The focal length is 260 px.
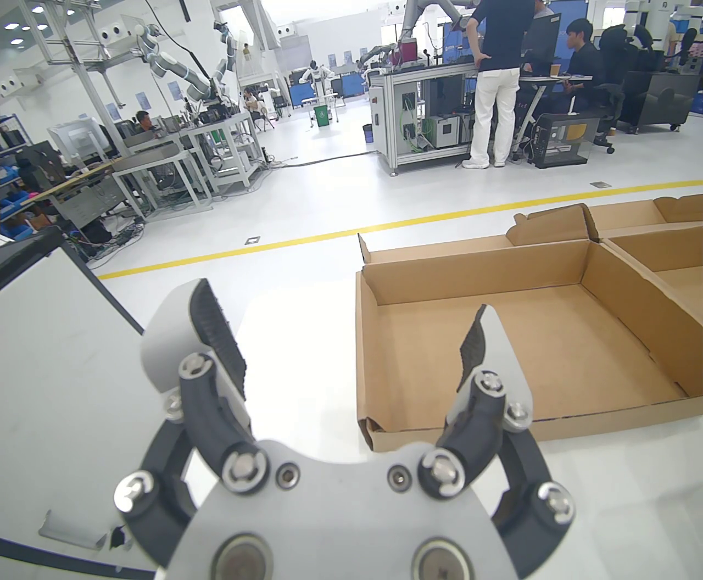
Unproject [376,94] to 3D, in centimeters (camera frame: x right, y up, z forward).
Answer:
(35.5, 208.6, 267.9)

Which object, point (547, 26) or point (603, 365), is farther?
point (547, 26)

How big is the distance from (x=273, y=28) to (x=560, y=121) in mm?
5743

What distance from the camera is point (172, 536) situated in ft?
0.181

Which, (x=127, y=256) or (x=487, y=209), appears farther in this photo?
(x=127, y=256)

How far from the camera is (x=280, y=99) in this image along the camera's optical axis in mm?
5817

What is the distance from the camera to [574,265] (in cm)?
34.6

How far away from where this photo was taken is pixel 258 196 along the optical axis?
10.272 feet

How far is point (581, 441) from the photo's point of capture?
21.6 cm

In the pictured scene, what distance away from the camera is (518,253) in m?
0.350

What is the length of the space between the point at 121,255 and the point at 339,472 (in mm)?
3484

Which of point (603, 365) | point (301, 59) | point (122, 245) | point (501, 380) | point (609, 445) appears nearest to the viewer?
point (501, 380)

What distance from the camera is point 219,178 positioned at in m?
3.393

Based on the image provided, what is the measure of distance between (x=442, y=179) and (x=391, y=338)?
267.5cm

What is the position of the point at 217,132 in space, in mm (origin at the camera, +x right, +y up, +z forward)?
(-1576, 2026, 3212)

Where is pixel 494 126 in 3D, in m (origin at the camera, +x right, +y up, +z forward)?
(1.476, 1.626, 2.462)

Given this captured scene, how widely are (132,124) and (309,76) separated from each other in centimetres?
382.4

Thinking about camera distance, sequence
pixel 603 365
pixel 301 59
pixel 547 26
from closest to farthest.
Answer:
pixel 603 365, pixel 547 26, pixel 301 59

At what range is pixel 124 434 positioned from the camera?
0.415 m

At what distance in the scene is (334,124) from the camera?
5158mm

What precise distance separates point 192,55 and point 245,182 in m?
1.589

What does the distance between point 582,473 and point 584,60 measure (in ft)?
12.280

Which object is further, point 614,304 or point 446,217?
point 446,217
